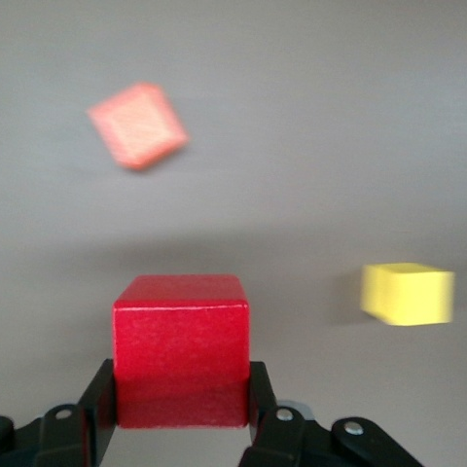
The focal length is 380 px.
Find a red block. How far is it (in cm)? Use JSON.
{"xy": [181, 326], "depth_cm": 13.8}
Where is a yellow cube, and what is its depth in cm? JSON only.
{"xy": [404, 294], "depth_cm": 34.3}
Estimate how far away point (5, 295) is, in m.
0.33
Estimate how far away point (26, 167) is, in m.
0.32
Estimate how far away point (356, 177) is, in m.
0.37
